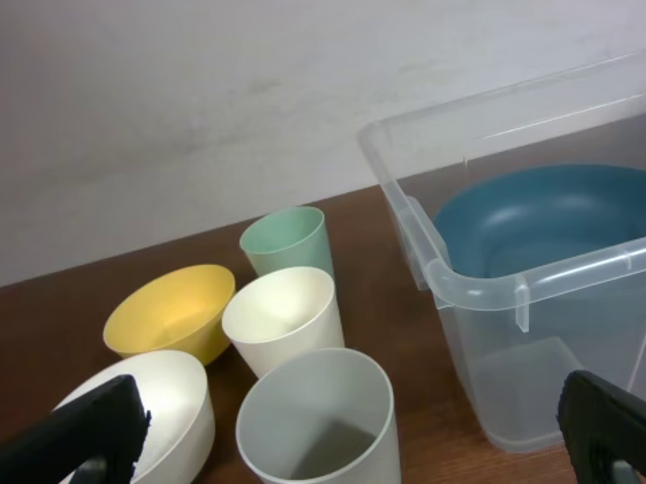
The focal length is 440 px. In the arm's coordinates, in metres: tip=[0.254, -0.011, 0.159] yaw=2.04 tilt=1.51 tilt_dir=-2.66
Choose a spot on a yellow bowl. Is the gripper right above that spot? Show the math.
Yellow bowl: pixel (164, 317)
Going straight down, the gripper lands: below the image
Gap right in the image: about -0.229 m
Gap up in the image: about 0.271 m
Image right, in the arm's axes = (cos(yaw), sin(yaw)) = (cos(2.04), sin(2.04)) = (-0.452, 0.892)
Image up, in the arm's axes = (-sin(yaw), cos(yaw)) = (-0.892, -0.452)
Move = gap right * image right + gap up * image up = -0.229 * (-0.452, 0.892) + 0.271 * (-0.892, -0.452) = (-0.138, -0.327) m
Target = tip + move = (0.254, -0.011) + (-0.138, -0.327) = (0.116, -0.338) m
Distance to move = sqrt((-0.138)^2 + (-0.327)^2) = 0.355 m
Lined up (within 0.02 m)? 0.355 >= 0.02, so no
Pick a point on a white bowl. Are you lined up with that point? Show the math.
White bowl: pixel (168, 371)
Going straight down, the gripper lands: below the image
Gap right in the image: about -0.175 m
Gap up in the image: about 0.170 m
Image right, in the arm's axes = (cos(yaw), sin(yaw)) = (cos(2.04), sin(2.04)) = (-0.452, 0.892)
Image up, in the arm's axes = (-sin(yaw), cos(yaw)) = (-0.892, -0.452)
Move = gap right * image right + gap up * image up = -0.175 * (-0.452, 0.892) + 0.170 * (-0.892, -0.452) = (-0.073, -0.233) m
Target = tip + move = (0.254, -0.011) + (-0.073, -0.233) = (0.181, -0.244) m
Distance to move = sqrt((-0.073)^2 + (-0.233)^2) = 0.244 m
Lined up (within 0.02 m)? 0.244 >= 0.02, so no
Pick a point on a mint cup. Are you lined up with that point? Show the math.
Mint cup: pixel (272, 233)
Going straight down, the gripper lands: below the image
Gap right in the image: about -0.100 m
Gap up in the image: about 0.285 m
Image right, in the arm's axes = (cos(yaw), sin(yaw)) = (cos(2.04), sin(2.04)) = (-0.452, 0.892)
Image up, in the arm's axes = (-sin(yaw), cos(yaw)) = (-0.892, -0.452)
Move = gap right * image right + gap up * image up = -0.100 * (-0.452, 0.892) + 0.285 * (-0.892, -0.452) = (-0.209, -0.218) m
Target = tip + move = (0.254, -0.011) + (-0.209, -0.218) = (0.045, -0.229) m
Distance to move = sqrt((-0.209)^2 + (-0.218)^2) = 0.302 m
Lined up (within 0.02 m)? 0.302 >= 0.02, so no
